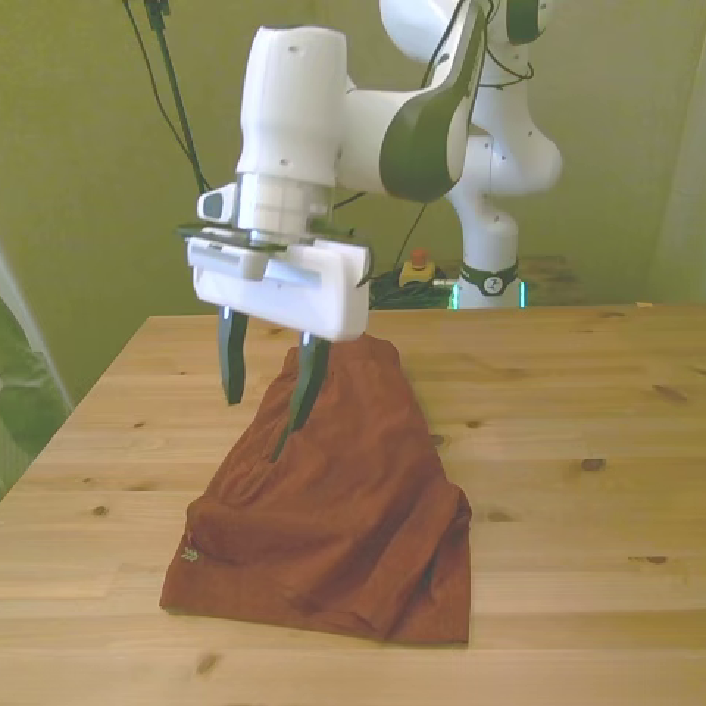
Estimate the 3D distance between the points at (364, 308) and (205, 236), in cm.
18.2
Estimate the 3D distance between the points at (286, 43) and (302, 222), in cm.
13.8
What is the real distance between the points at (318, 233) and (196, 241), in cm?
14.1
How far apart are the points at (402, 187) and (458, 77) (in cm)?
12.0
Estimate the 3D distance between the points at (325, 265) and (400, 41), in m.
0.349
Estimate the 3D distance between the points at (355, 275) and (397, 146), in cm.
12.8
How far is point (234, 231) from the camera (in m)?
0.521
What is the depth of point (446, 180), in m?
0.529
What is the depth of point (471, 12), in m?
0.587
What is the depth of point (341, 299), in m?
0.470
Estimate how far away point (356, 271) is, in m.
0.475
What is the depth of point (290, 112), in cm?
45.9
